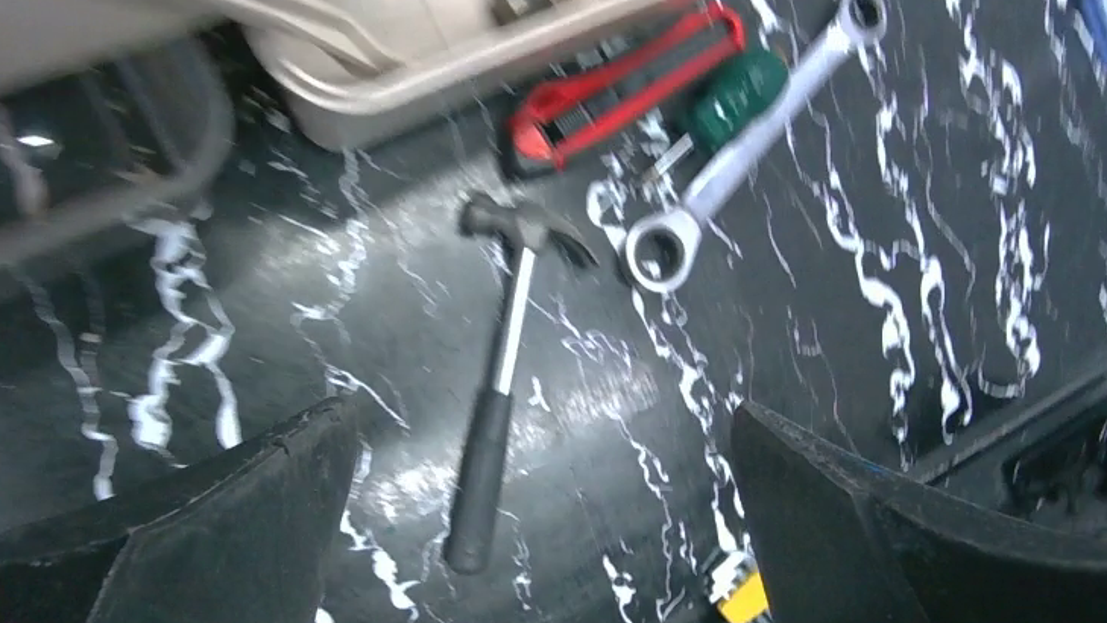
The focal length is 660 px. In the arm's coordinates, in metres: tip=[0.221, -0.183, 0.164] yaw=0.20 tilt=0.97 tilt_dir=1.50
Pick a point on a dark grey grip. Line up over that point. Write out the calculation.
Dark grey grip: at (476, 500)
Spot straight below the gripper: (421, 388)
Error right in the picture ≈ 0.024 m
Error up in the picture ≈ -0.050 m
Picture right, in the arm's axes = (cos(yaw), sin(yaw)) = (cos(0.20), sin(0.20)) = (0.980, 0.199)
Picture up, in the arm's axes = (-sin(yaw), cos(yaw)) = (-0.199, 0.980)
Move = error right × picture right + error up × picture up = 0.024 × (0.980, 0.199) + (-0.050) × (-0.199, 0.980) = (0.033, -0.044) m
Goal = tip + move = (0.221, -0.183) + (0.033, -0.044) = (0.254, -0.227) m
Length of the move = √(0.033² + (-0.044)²) = 0.055 m
Lined up already (within 0.02 m)? 0.055 ≥ 0.02, so no
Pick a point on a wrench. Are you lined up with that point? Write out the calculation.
Wrench: at (664, 239)
Spot straight below the gripper: (421, 388)
Error right in the picture ≈ 0.122 m
Error up in the picture ≈ 0.074 m
Picture right, in the arm's axes = (cos(yaw), sin(yaw)) = (cos(0.20), sin(0.20)) = (0.980, 0.199)
Picture up, in the arm's axes = (-sin(yaw), cos(yaw)) = (-0.199, 0.980)
Move = error right × picture right + error up × picture up = 0.122 × (0.980, 0.199) + 0.074 × (-0.199, 0.980) = (0.105, 0.097) m
Goal = tip + move = (0.221, -0.183) + (0.105, 0.097) = (0.326, -0.086) m
Length of the move = √(0.105² + 0.097²) = 0.143 m
Lined up (within 0.02 m)? 0.143 ≥ 0.02, so no
